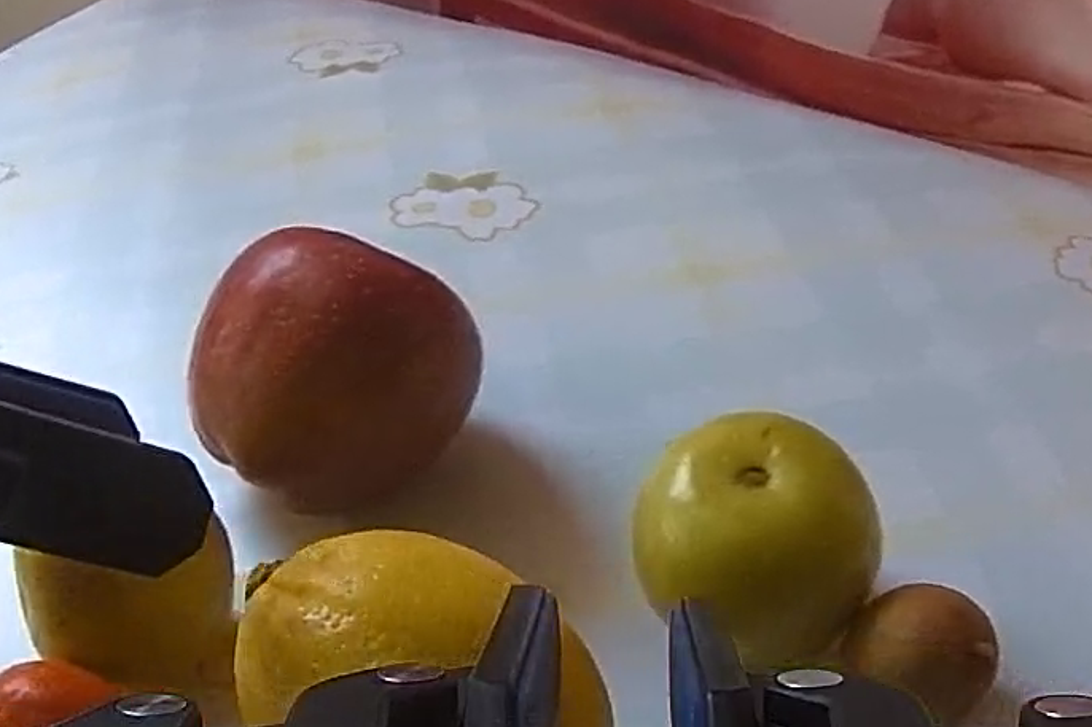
Can you estimate how wide the red apple @ (x=333, y=365) actually is in cm?
6 cm

Pick the nearer of the green fruit @ (x=758, y=524) and the big yellow citrus fruit @ (x=387, y=595).
The big yellow citrus fruit

How far from the camera would you say the red apple @ (x=333, y=365) is in cm?
24 cm

